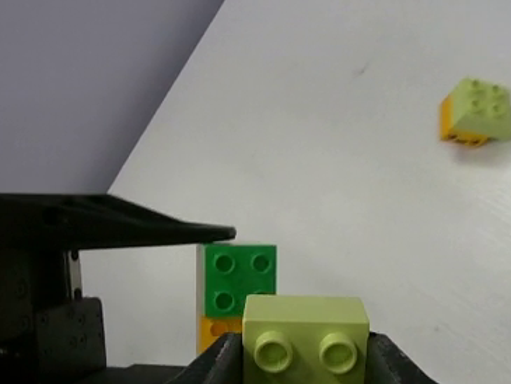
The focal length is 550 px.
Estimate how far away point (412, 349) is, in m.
0.406
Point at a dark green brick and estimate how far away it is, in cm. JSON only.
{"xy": [238, 272], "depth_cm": 23.6}
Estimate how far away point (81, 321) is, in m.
0.275
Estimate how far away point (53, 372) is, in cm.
25.3
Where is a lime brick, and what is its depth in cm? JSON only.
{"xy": [303, 342], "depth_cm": 13.8}
